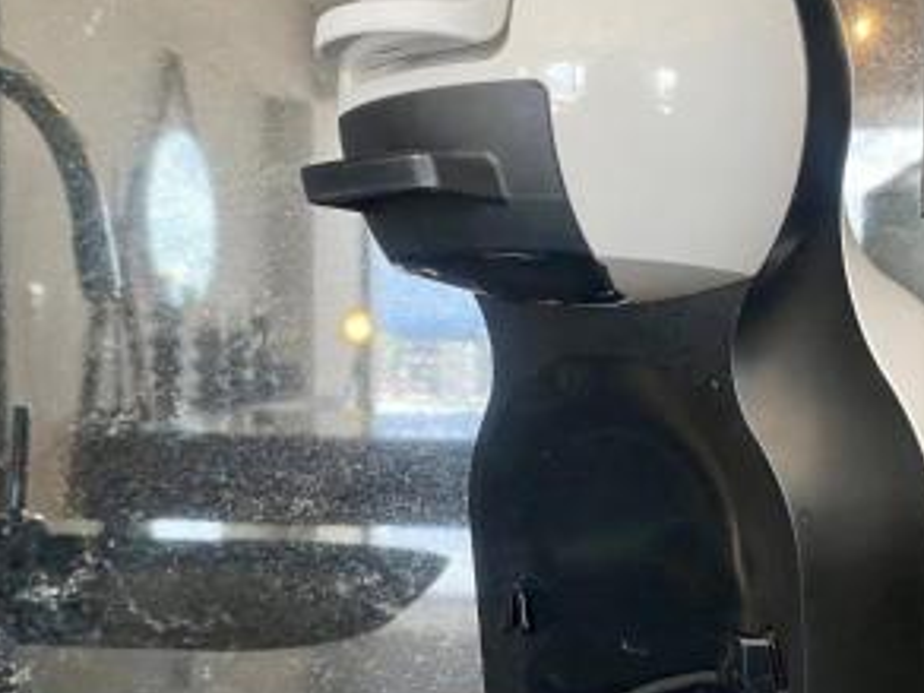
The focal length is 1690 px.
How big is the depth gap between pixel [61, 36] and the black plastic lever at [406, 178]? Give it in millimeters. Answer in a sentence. How much farther pixel [61, 36] is than the black plastic lever at [406, 178] from the camera: 339 millimeters.
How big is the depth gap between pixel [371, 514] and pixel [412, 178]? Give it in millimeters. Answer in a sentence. How much farther pixel [371, 514] is than pixel [412, 178] from the camera: 339 millimeters.
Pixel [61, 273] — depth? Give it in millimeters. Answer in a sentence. The distance between the lens and pixel [61, 273] is 875 millimeters.
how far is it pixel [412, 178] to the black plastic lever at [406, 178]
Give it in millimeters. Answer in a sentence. A string stretched from pixel [412, 178] to the black plastic lever at [406, 178] would measure 2 millimeters.
